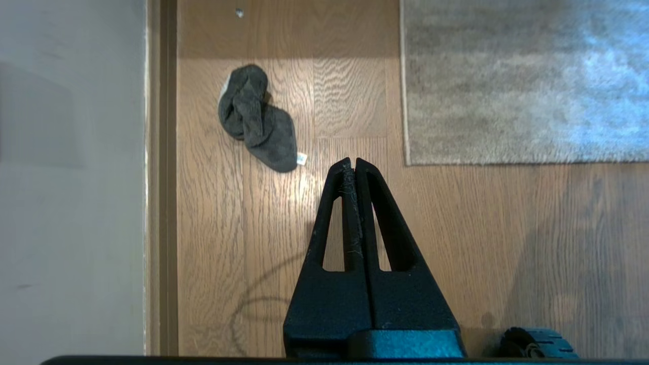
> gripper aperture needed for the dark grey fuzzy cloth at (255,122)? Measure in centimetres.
9.4
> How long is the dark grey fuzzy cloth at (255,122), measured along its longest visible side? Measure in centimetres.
17.8
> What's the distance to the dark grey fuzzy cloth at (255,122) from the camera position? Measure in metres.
0.514
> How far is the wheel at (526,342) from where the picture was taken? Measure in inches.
19.8
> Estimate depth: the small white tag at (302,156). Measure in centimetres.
58.5
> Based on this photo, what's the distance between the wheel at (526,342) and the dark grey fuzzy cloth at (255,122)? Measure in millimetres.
535
